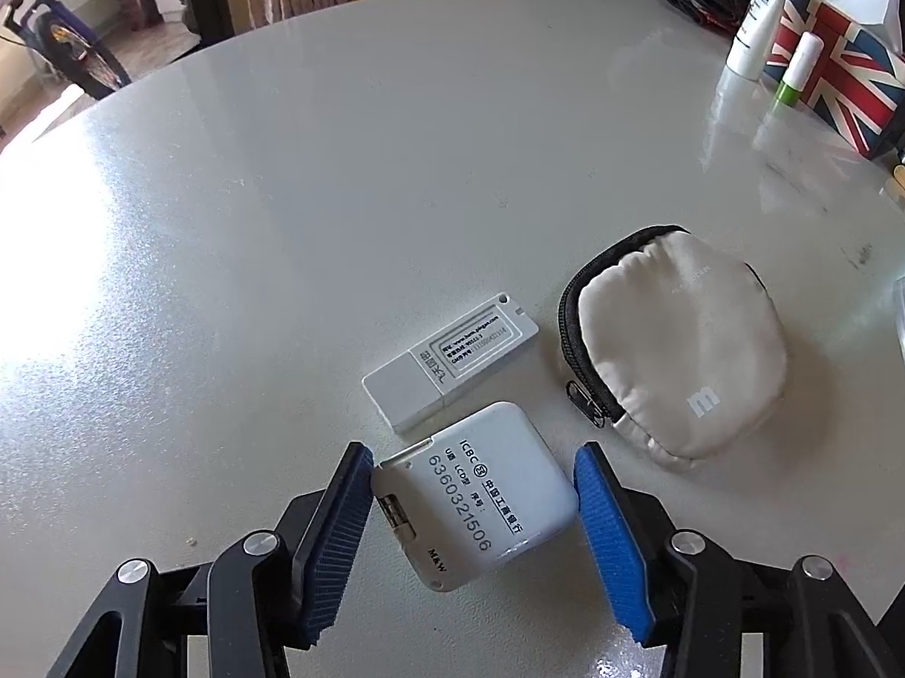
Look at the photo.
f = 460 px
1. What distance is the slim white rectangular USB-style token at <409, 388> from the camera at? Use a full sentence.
The slim white rectangular USB-style token at <409, 388> is at a depth of 0.137 meters.
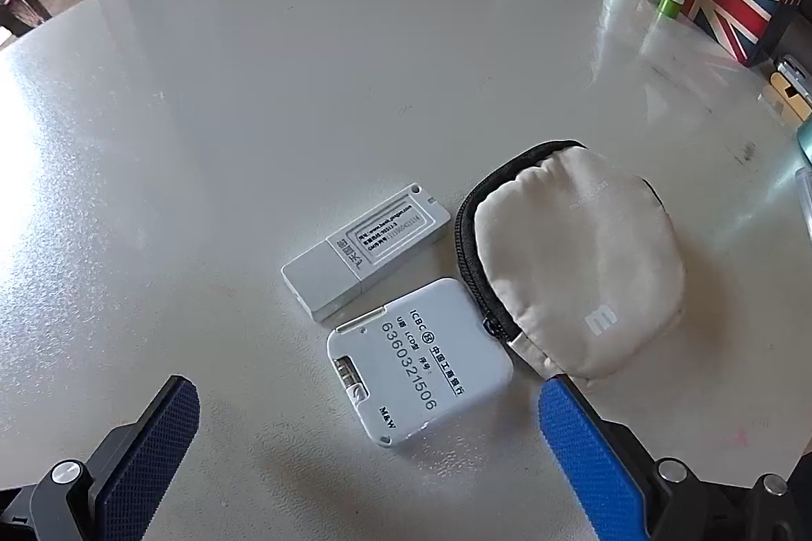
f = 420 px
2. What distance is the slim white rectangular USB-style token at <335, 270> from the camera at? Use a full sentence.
The slim white rectangular USB-style token at <335, 270> is at a depth of 0.131 meters.
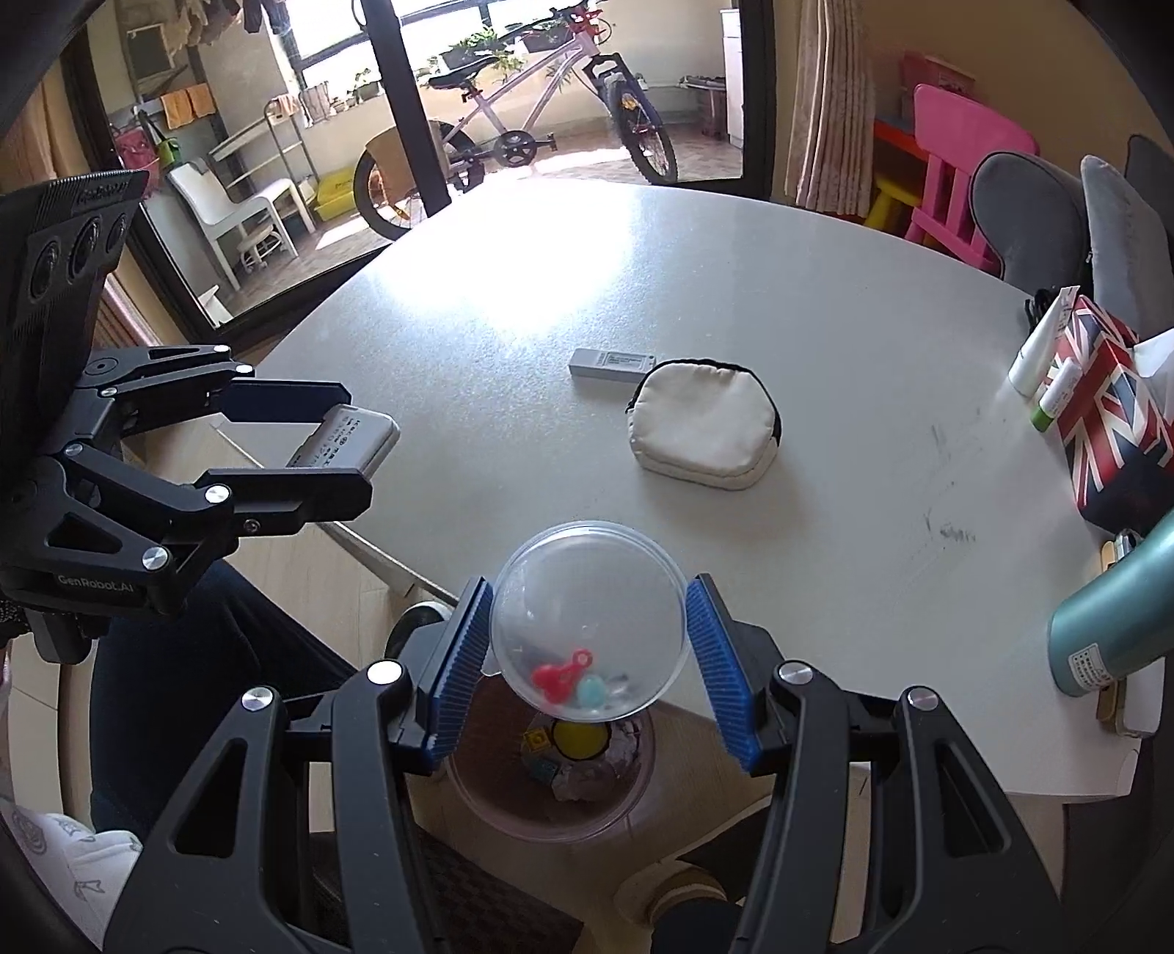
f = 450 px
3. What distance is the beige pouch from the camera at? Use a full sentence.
The beige pouch is at a depth of 0.240 meters.
